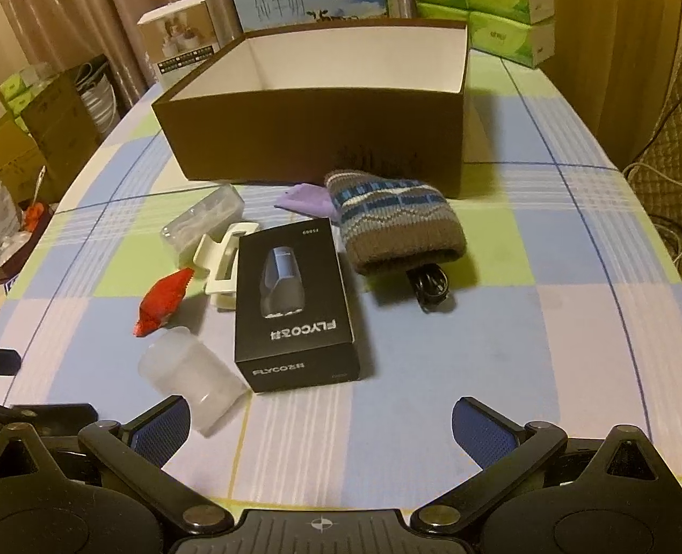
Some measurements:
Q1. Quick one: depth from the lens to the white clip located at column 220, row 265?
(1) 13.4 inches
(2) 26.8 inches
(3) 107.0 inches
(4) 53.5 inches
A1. 1

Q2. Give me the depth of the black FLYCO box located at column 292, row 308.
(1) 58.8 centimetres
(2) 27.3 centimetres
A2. 2

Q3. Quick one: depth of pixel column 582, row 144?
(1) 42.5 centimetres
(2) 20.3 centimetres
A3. 1

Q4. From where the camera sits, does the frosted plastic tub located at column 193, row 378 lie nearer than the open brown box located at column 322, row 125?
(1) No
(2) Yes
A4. 2

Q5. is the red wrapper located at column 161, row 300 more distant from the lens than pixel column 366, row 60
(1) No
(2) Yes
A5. 1

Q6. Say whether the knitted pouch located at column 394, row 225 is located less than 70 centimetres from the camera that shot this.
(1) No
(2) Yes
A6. 2

